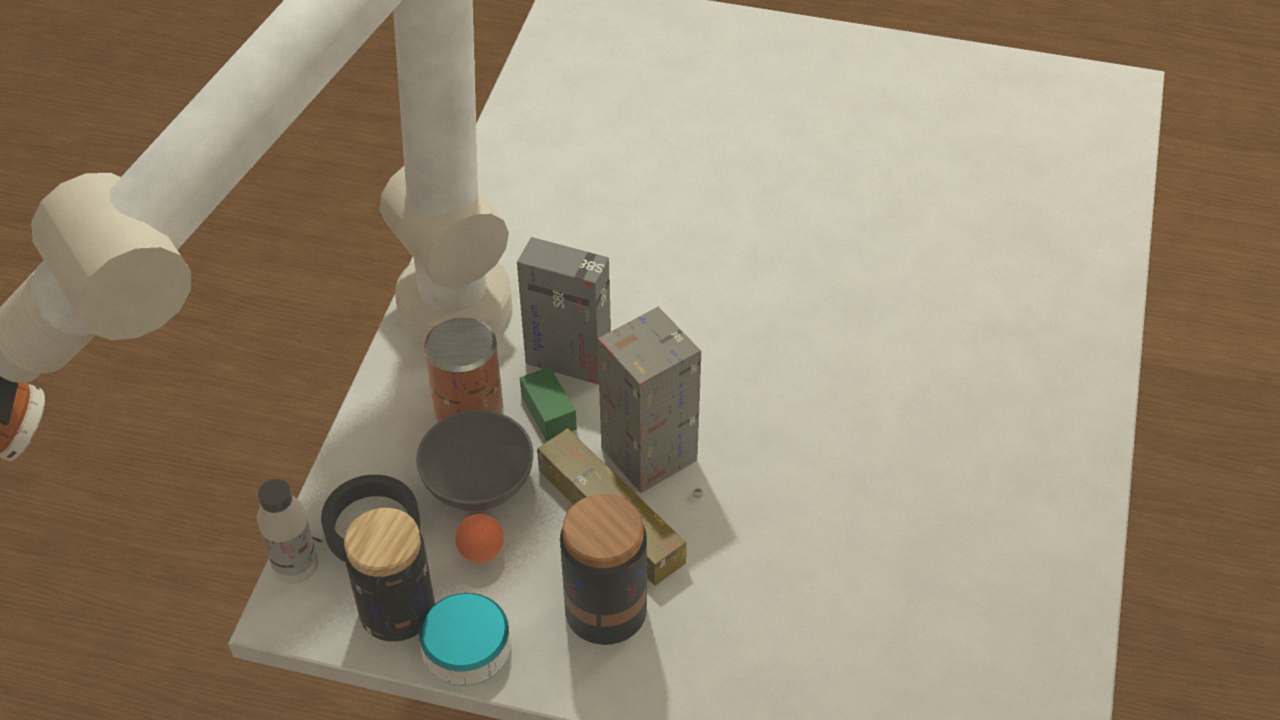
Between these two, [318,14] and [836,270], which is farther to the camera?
[836,270]

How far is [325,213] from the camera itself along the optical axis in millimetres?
3042

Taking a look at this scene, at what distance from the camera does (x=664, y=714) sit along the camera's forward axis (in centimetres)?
154.2

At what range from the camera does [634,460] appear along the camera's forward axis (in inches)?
65.95

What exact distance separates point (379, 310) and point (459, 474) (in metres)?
1.22

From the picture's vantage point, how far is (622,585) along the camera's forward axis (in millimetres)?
1511

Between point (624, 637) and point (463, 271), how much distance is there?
17.05 inches

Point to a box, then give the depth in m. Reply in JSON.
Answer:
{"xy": [597, 477], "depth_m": 1.671}

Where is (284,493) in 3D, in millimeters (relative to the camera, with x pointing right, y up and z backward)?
(-333, -125, -1555)

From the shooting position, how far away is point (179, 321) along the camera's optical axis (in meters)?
2.87

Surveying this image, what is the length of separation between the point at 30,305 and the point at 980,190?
1103 mm

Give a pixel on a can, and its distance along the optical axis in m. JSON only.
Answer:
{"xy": [463, 367], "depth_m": 1.673}

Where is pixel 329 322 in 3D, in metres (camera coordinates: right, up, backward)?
(-0.536, 0.065, -2.869)

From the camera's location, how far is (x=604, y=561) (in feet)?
4.86

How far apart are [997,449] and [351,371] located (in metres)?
1.36

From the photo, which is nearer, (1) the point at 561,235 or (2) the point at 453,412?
(2) the point at 453,412

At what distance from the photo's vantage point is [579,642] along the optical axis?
1.59m

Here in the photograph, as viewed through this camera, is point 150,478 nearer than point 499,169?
No

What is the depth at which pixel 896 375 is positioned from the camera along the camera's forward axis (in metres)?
1.81
